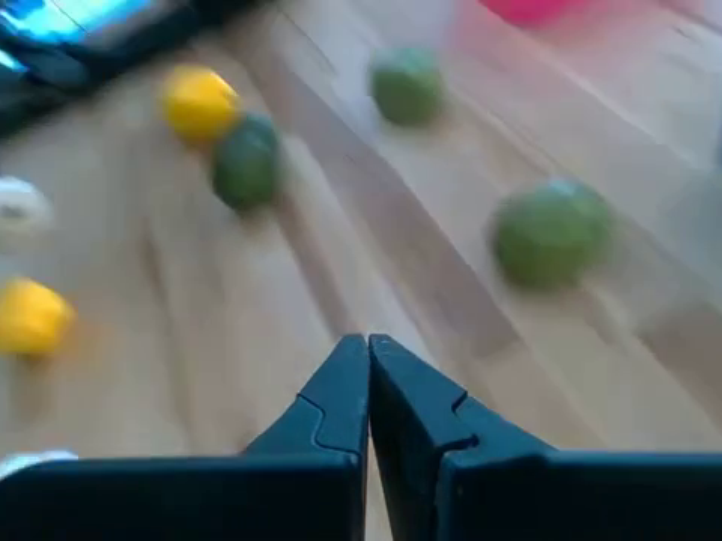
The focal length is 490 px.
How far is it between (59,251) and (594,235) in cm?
38.0

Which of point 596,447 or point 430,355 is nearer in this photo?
point 596,447

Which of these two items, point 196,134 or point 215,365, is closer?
point 215,365

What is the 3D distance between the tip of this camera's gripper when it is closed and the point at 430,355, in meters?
0.15

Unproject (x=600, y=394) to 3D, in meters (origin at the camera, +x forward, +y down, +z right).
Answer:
(0.229, 0.057, 0.109)

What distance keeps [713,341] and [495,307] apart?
0.314ft

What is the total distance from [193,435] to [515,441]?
0.24 m

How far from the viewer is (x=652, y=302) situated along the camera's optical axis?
0.25m

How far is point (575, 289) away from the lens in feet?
0.85

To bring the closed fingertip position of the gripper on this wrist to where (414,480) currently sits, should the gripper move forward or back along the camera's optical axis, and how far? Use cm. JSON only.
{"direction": "back", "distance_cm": 3.9}

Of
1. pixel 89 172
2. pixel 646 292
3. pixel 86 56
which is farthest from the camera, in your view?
pixel 86 56

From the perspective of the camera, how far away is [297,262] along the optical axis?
12.27 inches

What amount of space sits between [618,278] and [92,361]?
1.039ft

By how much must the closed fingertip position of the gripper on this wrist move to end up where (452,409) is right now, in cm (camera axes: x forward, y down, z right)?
(-3.9, 0.1, 1.0)

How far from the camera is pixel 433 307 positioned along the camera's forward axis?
272mm

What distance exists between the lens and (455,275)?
27.9 cm

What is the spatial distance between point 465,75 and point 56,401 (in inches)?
14.33

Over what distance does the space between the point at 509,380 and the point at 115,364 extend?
0.24m

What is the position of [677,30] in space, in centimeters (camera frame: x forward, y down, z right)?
(34.1, -16.2, 21.3)

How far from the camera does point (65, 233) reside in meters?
0.39

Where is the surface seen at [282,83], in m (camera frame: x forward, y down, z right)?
(0.426, -0.165, -0.070)

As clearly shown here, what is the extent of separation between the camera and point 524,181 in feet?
1.00

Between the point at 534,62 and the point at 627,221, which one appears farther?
the point at 534,62

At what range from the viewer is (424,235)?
30.0cm

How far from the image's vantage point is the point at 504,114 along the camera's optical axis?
1.109ft

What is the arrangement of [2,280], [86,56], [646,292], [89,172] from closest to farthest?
[646,292] < [2,280] < [89,172] < [86,56]

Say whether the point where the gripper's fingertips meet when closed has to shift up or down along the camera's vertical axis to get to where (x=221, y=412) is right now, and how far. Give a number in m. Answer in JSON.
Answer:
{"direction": "down", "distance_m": 0.060}
